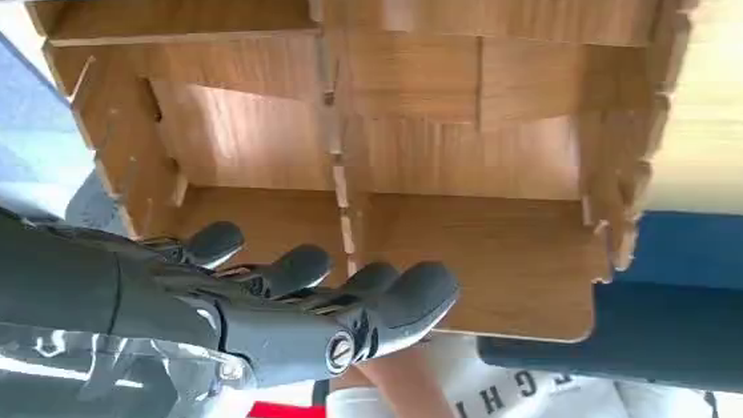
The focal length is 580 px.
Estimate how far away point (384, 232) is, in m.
0.260
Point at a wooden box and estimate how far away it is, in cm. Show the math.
Position in the image: (384, 96)
Endpoints: (89, 146), (667, 111)
Size in pixels = √((667 − 89)² + (146 − 111)²) = 579 px
True size ≈ 20.4 cm
Distance from the camera = focal length × true size ÷ size in pixels = 580 × 20.4 ÷ 579 = 20.4 cm
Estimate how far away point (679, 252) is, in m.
0.415
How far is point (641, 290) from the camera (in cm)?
41.4
